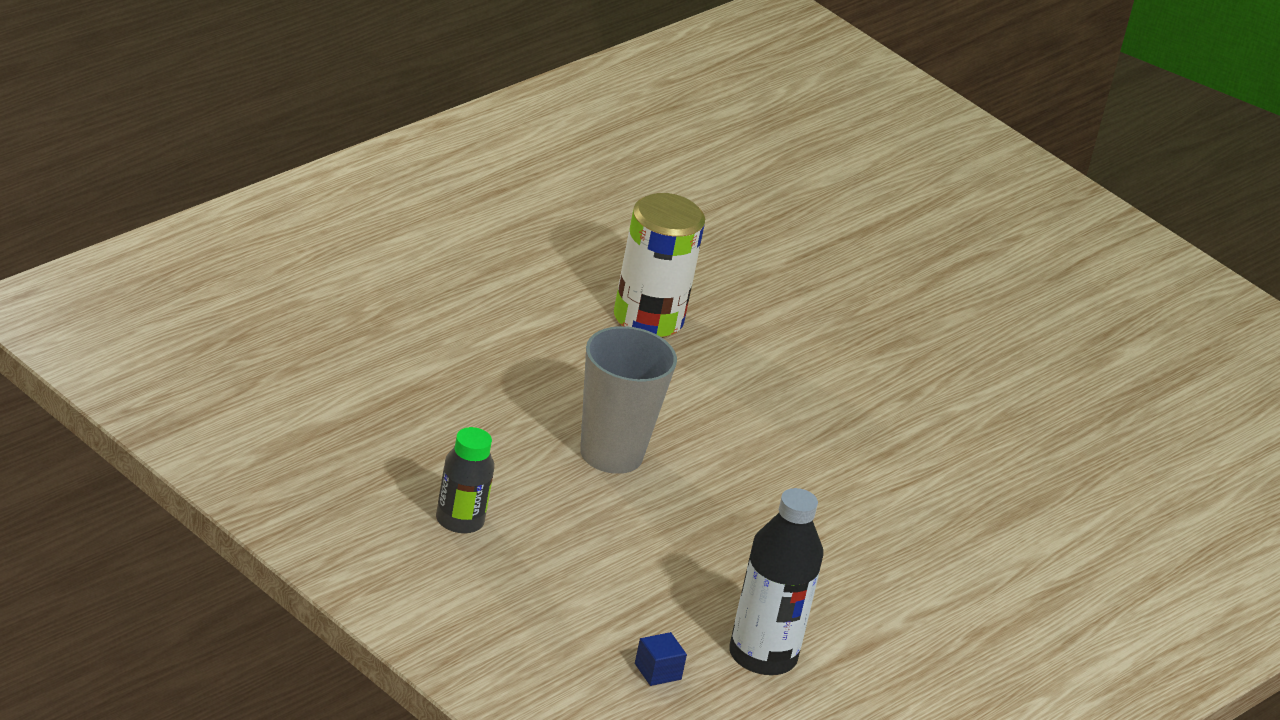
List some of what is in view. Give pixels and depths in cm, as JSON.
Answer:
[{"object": "cube", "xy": [660, 659], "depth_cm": 329.7}, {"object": "cup", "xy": [623, 395], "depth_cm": 347.5}]

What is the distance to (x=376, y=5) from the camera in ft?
19.106

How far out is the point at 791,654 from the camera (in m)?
3.344

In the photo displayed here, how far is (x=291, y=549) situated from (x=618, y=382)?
0.318m

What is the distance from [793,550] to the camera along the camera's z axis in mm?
3280

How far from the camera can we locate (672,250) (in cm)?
364.9

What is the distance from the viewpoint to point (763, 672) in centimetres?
334.6

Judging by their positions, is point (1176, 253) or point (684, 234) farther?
point (1176, 253)

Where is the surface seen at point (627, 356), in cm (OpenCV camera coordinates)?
(-1.1, -0.3, 353.8)

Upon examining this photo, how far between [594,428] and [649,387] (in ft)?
0.234

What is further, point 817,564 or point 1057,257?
point 1057,257

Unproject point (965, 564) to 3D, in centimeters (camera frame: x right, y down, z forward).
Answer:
(28.2, 17.7, 351.3)

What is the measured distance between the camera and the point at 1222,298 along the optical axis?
3920mm

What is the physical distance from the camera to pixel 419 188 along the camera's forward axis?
3.847 metres

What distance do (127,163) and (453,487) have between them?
2087 millimetres

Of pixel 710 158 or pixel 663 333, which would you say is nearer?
pixel 663 333

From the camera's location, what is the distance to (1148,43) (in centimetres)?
603.4

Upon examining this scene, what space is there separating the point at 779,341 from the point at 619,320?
15.1 centimetres
